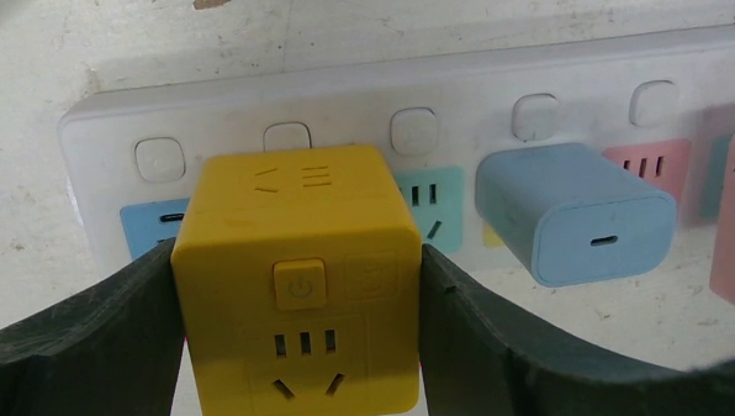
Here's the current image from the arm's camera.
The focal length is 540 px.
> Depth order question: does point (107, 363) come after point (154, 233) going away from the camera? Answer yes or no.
No
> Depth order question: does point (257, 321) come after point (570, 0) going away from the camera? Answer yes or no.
No
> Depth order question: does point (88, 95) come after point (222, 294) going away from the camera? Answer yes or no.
Yes
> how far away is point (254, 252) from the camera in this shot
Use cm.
12.3 centimeters
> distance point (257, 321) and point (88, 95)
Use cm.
11.4 centimeters
